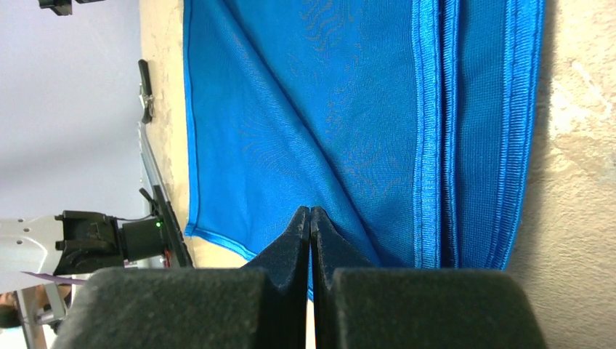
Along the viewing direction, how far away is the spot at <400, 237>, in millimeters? about 111 mm
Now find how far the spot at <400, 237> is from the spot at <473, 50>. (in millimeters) about 62 mm
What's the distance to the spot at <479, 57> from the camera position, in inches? about 3.2 in
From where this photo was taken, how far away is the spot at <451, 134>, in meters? about 0.090 m
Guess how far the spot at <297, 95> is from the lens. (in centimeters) about 15.7 cm
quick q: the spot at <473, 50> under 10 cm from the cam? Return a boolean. true
